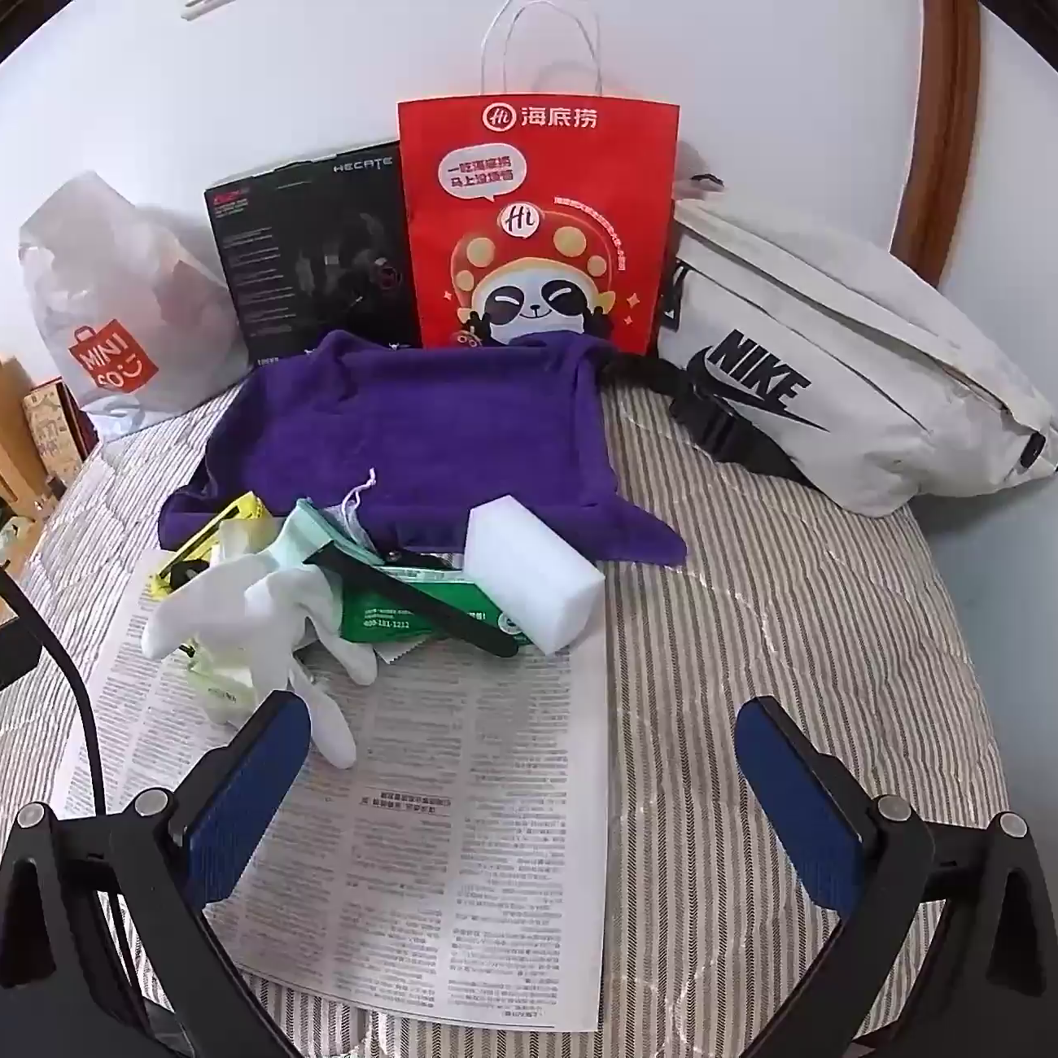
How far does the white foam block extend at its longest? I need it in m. 0.090 m.
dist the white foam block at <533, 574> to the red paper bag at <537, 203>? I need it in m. 0.320 m.
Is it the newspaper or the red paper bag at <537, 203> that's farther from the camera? The red paper bag.
